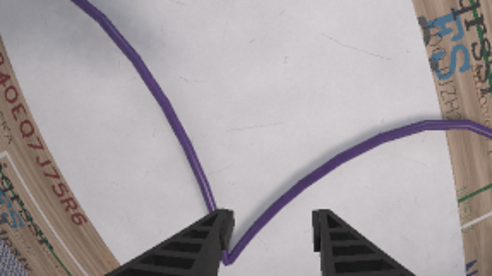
Wrist-cam up/down from the tool axis toward pixel 256,9 ... up
pixel 256,9 forward distance from tips along the approach axis (cm) ... 7.1
pixel 273,96 approach-axis distance ahead of gripper (cm) ... 7.3
hand lateral shift for pixel 256,9 (cm; count right as positive) ... -1.2
